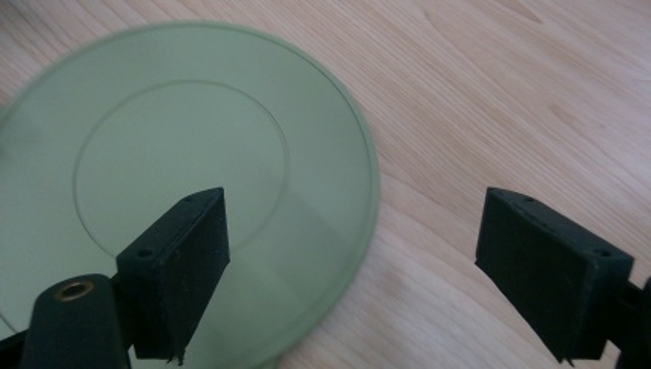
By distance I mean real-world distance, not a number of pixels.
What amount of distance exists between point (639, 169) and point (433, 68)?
12.0 cm

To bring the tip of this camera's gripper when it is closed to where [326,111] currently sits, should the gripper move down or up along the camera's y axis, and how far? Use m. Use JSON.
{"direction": "up", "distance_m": 0.040}

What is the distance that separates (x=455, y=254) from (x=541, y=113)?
0.098m

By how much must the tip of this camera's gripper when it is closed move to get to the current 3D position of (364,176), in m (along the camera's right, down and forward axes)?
(0.009, -0.010, 0.035)

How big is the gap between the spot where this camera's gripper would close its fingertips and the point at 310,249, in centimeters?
3.1

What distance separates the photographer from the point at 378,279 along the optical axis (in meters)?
0.143

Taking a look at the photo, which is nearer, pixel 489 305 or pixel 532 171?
pixel 489 305

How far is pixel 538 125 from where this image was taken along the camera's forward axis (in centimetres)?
17.9

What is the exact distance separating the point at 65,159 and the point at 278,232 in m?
0.092

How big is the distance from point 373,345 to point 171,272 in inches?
3.88

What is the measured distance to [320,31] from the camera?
0.614 ft

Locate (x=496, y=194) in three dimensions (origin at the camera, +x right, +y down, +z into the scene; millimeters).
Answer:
(44, 3, 84)

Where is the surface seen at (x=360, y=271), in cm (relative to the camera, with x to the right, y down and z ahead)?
(1.5, 3.7, 14.4)

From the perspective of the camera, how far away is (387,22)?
0.194 m

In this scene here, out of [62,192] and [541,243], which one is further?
[62,192]

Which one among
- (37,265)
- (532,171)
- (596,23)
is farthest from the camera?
(596,23)

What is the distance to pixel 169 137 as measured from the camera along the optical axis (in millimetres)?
142

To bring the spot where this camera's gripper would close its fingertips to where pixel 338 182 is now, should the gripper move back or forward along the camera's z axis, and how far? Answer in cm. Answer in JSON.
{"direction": "forward", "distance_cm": 3.2}

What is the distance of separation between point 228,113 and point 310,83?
0.041m

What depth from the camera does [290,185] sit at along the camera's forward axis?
0.140 m

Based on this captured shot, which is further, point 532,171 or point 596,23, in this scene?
point 596,23

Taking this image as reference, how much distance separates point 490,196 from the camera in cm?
8.6

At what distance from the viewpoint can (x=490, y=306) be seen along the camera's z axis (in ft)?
0.470

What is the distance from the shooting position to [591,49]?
0.662ft

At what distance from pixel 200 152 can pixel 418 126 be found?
0.106m

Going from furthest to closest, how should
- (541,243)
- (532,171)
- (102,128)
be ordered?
(532,171)
(102,128)
(541,243)

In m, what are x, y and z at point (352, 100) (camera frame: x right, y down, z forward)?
(0.013, -0.040, 0.159)
